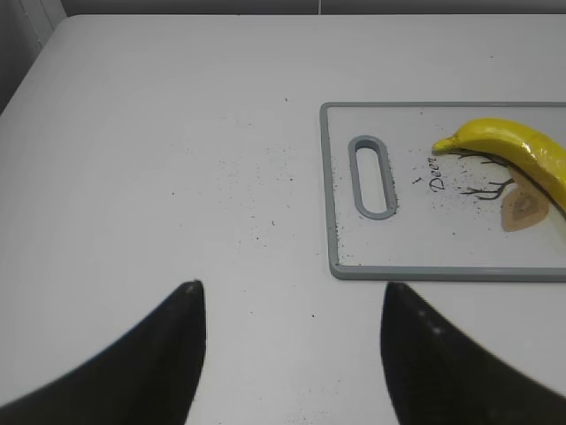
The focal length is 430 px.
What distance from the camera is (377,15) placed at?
2.084 ft

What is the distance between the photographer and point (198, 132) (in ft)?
1.59

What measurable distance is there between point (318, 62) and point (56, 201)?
350 millimetres

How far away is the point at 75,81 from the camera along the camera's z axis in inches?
21.29

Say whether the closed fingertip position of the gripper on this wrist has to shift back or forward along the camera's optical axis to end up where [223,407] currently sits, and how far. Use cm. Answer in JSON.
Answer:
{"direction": "forward", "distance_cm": 18.9}

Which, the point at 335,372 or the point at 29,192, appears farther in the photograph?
the point at 29,192

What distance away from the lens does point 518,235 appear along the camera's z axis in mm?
393

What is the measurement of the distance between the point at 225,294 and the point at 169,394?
0.844 feet

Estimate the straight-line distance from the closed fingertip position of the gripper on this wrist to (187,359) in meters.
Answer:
0.03

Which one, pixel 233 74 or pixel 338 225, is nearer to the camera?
pixel 338 225

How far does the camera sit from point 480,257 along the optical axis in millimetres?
379

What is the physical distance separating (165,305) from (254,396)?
238mm

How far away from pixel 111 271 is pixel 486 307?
1.034ft

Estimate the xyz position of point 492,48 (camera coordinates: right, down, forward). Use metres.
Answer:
(0.274, -0.200, 0.581)

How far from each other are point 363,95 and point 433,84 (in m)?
0.09

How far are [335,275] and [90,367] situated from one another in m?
0.31

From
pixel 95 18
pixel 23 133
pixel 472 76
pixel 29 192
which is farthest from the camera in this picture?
pixel 95 18

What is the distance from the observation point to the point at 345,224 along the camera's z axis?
1.314ft

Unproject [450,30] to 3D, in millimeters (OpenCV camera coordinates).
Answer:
(229, -234, 608)

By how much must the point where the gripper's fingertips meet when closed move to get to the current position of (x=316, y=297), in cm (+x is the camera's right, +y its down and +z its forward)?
(2.3, 4.9, 24.0)

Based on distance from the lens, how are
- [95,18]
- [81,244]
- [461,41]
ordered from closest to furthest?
[81,244]
[461,41]
[95,18]

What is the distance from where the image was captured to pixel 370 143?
466 millimetres

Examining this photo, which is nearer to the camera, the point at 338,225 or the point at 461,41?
the point at 338,225

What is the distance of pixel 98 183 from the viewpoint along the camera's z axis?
1.437 feet

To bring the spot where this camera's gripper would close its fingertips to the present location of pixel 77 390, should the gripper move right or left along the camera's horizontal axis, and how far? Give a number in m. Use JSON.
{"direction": "left", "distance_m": 0.035}

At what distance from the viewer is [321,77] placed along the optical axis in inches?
21.45

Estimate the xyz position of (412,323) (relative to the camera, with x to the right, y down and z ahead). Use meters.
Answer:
(0.032, 0.031, 0.110)
